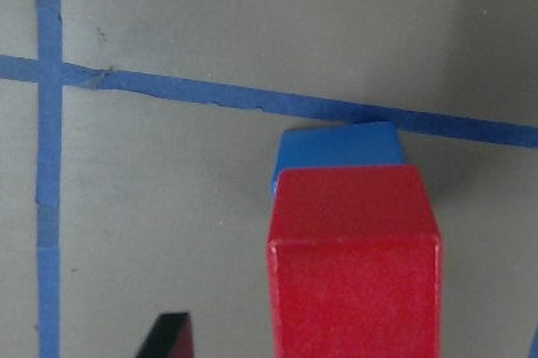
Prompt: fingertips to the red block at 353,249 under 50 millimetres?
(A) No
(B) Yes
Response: (B)

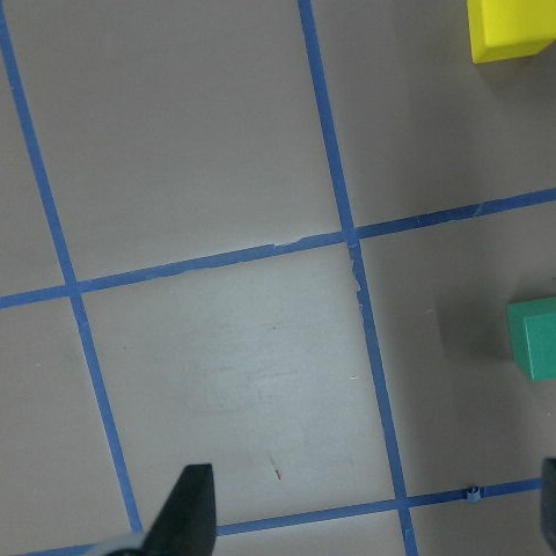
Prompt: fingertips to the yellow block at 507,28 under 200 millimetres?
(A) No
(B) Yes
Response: (A)

